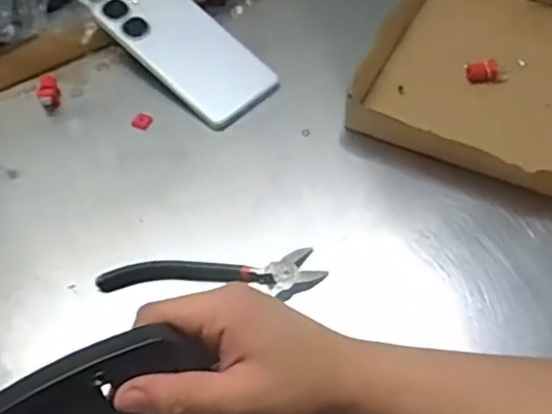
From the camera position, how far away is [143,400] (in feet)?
0.99

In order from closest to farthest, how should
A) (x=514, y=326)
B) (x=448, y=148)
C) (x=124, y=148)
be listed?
(x=514, y=326), (x=448, y=148), (x=124, y=148)

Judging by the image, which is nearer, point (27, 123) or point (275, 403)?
point (275, 403)

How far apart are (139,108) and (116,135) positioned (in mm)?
32

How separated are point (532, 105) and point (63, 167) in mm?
387

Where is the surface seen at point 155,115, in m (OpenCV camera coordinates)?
(-0.098, -0.075, 0.539)

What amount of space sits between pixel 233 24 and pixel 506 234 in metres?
0.33

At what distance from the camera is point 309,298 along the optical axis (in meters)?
0.43

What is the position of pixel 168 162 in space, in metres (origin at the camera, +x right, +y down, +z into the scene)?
(-0.083, -0.035, 0.511)

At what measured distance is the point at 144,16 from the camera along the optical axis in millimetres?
565

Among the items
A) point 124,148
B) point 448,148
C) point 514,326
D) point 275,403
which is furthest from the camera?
point 124,148

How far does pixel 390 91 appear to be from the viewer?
525 mm

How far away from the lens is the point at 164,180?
500mm

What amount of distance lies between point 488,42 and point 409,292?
25.3cm

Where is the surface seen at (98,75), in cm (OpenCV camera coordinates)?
(-15.3, -11.5, 57.0)

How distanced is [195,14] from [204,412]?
0.38 meters

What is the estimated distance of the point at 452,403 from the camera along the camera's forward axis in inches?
12.71

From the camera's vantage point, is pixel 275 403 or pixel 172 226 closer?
pixel 275 403

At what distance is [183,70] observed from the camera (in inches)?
21.32

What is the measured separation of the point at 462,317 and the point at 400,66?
0.23 meters

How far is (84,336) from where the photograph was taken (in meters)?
0.43

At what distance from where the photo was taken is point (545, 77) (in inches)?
20.64

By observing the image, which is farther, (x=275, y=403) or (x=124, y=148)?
(x=124, y=148)
